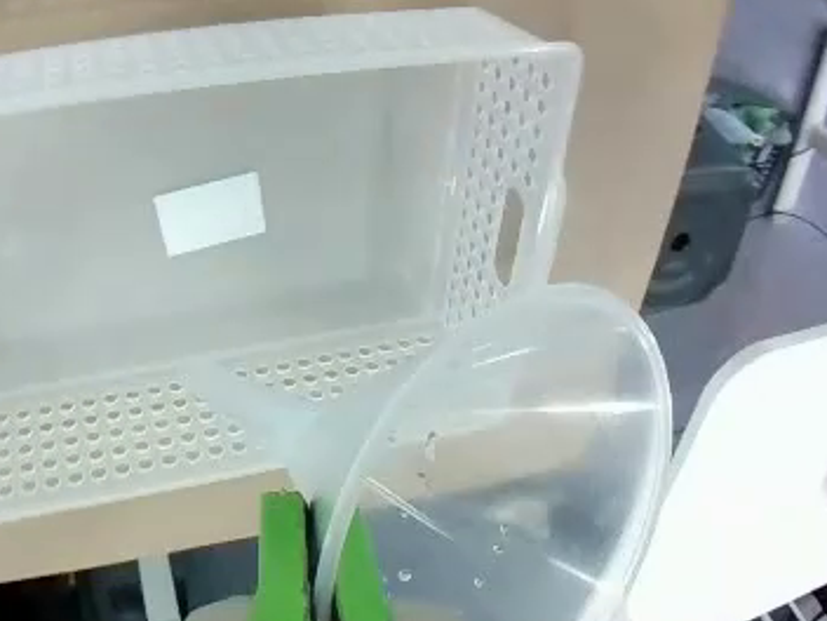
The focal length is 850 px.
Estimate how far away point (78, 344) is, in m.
0.43
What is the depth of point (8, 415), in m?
0.43
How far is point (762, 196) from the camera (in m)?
1.75
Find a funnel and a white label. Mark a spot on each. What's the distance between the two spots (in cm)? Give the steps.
Funnel: pixel (501, 464), depth: about 17.7 cm
White label: pixel (214, 212), depth: about 40.6 cm
Offset across the image: about 11.8 cm
Depth offset = 40.6 - 17.7 = 22.9 cm
Straight-line distance = sqrt(offset across the image^2 + depth offset^2) = sqrt(11.8^2 + 22.9^2) = 25.8 cm
